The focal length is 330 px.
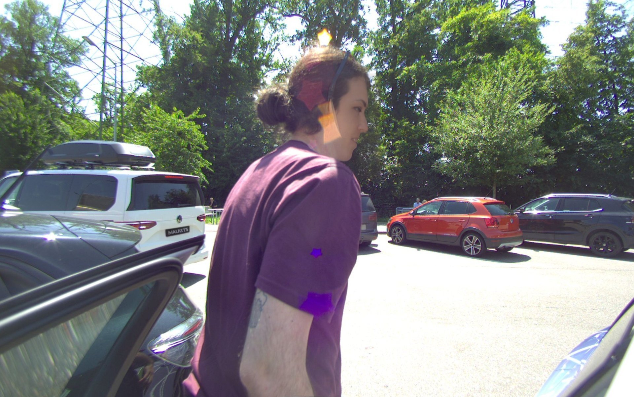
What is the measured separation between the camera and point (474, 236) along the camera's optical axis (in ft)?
28.0

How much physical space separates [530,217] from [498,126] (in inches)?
287

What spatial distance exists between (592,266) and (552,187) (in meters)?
16.2

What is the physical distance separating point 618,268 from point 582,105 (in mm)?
18020

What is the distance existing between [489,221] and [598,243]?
3234mm

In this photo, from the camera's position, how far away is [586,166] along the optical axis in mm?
21278

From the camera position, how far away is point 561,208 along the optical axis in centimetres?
927

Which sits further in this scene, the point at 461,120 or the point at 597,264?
the point at 461,120

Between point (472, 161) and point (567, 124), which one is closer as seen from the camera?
point (472, 161)

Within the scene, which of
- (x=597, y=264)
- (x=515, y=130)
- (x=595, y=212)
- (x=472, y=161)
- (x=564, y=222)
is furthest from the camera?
(x=472, y=161)

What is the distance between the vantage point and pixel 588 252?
29.4 feet

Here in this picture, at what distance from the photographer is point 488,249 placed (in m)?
8.07

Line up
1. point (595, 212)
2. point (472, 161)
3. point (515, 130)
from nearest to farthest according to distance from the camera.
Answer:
1. point (595, 212)
2. point (515, 130)
3. point (472, 161)

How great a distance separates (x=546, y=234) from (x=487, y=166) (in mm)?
8608

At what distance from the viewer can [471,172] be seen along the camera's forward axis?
1832 cm

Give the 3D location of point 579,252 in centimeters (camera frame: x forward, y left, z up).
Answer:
(880, -716, -150)

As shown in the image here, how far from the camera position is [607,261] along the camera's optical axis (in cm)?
755

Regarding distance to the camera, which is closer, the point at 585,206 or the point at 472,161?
the point at 585,206

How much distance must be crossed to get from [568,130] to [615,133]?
2167 mm

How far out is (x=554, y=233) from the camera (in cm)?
930

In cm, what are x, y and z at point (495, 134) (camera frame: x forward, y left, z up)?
(1582, -882, 281)

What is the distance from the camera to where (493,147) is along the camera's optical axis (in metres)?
16.4

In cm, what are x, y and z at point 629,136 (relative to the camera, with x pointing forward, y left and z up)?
(1925, -1859, 327)
